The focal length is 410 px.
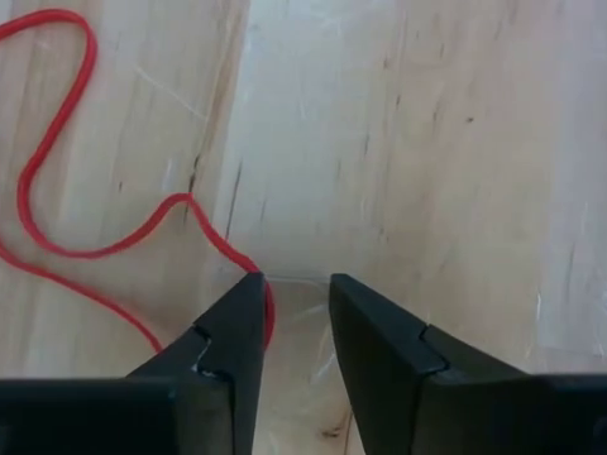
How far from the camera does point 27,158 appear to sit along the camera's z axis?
11.1 centimetres

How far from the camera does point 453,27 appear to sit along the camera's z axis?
12.2 cm

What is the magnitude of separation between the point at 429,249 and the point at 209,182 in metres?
0.063

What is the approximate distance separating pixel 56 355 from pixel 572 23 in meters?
0.172

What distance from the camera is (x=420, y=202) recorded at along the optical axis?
0.116m

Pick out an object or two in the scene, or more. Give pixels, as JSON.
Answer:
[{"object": "red rubber band", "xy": [24, 191]}]

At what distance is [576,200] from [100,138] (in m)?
0.133

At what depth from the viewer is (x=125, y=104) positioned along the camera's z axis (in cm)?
11.5

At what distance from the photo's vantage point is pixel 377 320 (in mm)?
81

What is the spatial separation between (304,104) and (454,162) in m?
0.045

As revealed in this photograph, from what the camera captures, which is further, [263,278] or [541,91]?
[541,91]

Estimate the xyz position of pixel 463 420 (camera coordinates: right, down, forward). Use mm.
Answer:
(20, 24, 54)

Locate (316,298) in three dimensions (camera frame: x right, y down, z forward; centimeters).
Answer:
(0.3, 1.9, 11.2)

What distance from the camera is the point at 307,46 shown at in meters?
0.119

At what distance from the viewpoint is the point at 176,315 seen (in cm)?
10.9

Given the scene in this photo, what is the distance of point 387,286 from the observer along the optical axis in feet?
0.371
